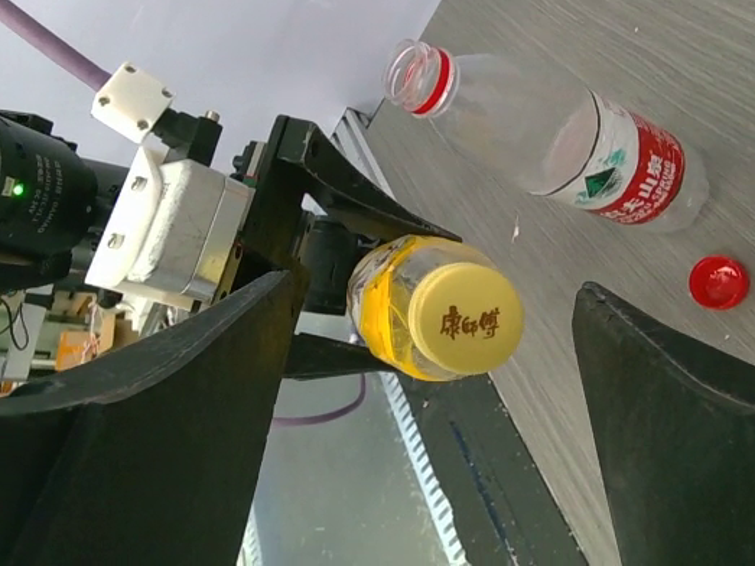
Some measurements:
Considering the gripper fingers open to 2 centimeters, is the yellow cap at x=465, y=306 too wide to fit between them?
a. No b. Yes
b
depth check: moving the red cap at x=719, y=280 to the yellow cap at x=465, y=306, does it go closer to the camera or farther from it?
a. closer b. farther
a
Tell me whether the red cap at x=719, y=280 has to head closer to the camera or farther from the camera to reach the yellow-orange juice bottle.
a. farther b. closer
b
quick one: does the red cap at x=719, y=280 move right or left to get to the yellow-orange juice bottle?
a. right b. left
b
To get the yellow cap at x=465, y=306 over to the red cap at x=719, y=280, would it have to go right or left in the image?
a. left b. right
b
